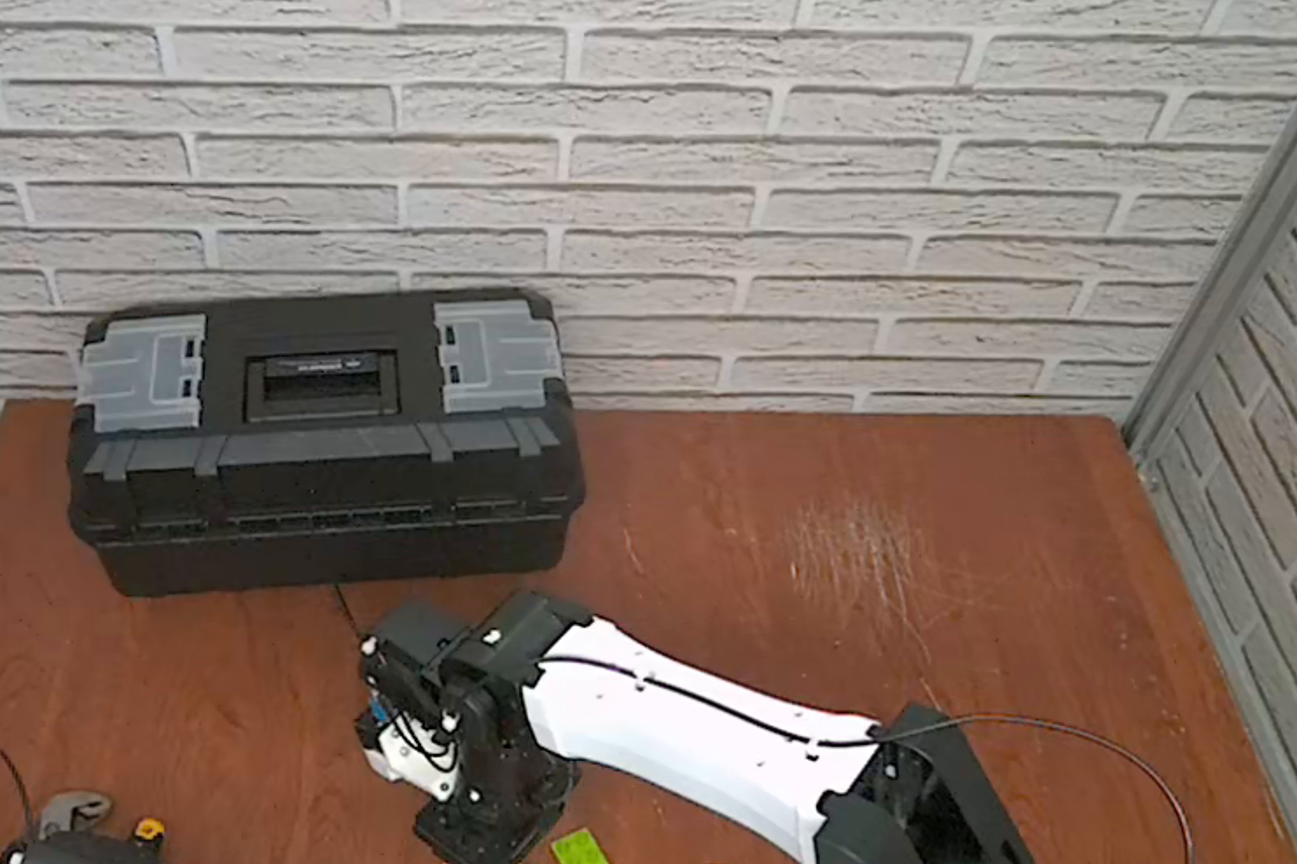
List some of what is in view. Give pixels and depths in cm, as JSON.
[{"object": "black plastic toolbox", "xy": [306, 446], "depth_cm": 97.9}]
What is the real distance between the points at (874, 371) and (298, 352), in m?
0.562
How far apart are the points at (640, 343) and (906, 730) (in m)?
0.682
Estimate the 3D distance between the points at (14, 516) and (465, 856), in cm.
59.5
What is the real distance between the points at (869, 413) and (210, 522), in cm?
66.6
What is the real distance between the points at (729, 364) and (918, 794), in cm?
68.6
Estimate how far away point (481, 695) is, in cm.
67.8
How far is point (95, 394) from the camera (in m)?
1.010
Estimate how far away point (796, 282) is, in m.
1.147
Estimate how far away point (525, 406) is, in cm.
99.9
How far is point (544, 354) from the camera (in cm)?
104.6
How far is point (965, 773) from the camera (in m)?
0.575
